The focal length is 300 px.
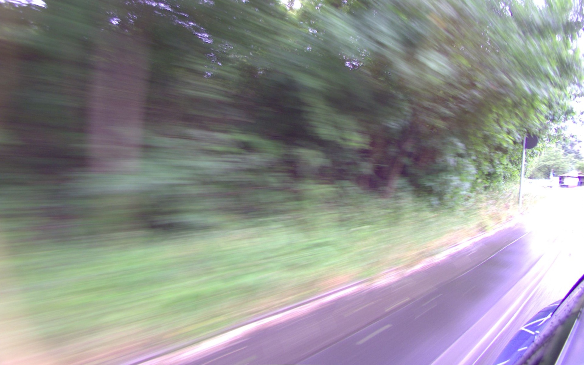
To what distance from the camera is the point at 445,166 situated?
874cm

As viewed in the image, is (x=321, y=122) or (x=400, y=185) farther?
(x=400, y=185)

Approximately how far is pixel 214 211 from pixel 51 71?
298 centimetres

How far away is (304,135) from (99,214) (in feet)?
15.6

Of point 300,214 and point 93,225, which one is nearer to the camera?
point 93,225

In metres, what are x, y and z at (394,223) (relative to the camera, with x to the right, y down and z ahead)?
(2.35, 0.95, 6.65)

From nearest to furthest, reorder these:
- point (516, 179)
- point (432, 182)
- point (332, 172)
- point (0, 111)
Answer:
point (0, 111) → point (432, 182) → point (332, 172) → point (516, 179)

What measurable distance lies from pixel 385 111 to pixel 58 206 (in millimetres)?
5516

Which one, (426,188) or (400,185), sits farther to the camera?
(426,188)

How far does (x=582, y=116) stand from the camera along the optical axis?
13126mm

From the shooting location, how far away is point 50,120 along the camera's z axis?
4.43 m

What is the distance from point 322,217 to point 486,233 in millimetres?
4732

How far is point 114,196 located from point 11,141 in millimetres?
2956

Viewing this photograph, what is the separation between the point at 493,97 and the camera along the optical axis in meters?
7.62

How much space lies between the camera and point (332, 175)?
366 inches

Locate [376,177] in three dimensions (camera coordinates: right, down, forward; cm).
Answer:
(277, -4, 949)

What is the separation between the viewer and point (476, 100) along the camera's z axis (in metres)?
8.07

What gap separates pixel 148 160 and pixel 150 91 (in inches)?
32.3

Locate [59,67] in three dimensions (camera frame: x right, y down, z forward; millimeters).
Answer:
(-2255, -1053, 2977)

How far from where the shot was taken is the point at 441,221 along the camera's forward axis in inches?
268

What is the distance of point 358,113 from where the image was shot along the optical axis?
5.75 metres

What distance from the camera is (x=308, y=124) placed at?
7.91 metres

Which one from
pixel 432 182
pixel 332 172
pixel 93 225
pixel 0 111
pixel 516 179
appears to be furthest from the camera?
pixel 516 179
